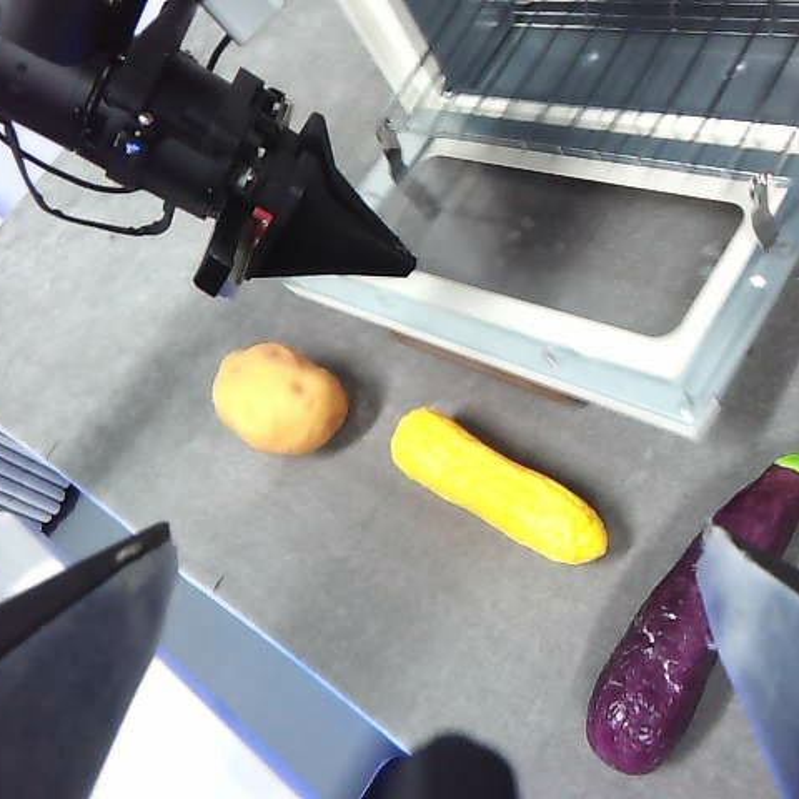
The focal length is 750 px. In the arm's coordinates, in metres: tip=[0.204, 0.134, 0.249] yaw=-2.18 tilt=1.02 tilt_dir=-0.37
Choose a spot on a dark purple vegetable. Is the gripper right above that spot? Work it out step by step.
Dark purple vegetable: at (651, 681)
Spot straight below the gripper: (628, 745)
Offset right in the picture ≈ 0.014 m
Offset up in the picture ≈ 0.021 m
Picture right, in the arm's axes = (cos(yaw), sin(yaw)) = (cos(-2.18), sin(-2.18)) = (-0.572, -0.820)
Picture up, in the arm's axes = (-sin(yaw), cos(yaw)) = (0.820, -0.572)
Move = offset right × picture right + offset up × picture up = 0.014 × (-0.572, -0.820) + 0.021 × (0.820, -0.572) = (0.009, -0.023) m
New position = tip + move = (0.204, 0.134) + (0.009, -0.023) = (0.213, 0.111) m
Length of the move = √(0.009² + (-0.023)²) = 0.025 m
Lined up (within 0.02 m)? 0.025 ≥ 0.02, so no
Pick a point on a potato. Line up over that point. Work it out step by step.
Potato: at (282, 400)
Spot straight below the gripper: (628, 745)
Offset right in the picture ≈ -0.168 m
Offset up in the picture ≈ 0.189 m
Picture right, in the arm's axes = (cos(yaw), sin(yaw)) = (cos(-2.18), sin(-2.18)) = (-0.572, -0.820)
Picture up, in the arm's axes = (-sin(yaw), cos(yaw)) = (0.820, -0.572)
Move = offset right × picture right + offset up × picture up = -0.168 × (-0.572, -0.820) + 0.189 × (0.820, -0.572) = (0.251, 0.030) m
New position = tip + move = (0.204, 0.134) + (0.251, 0.030) = (0.455, 0.164) m
Length of the move = √(0.251² + 0.030²) = 0.253 m
Lined up before the move (within 0.02 m)? 0.253 ≥ 0.02, so no
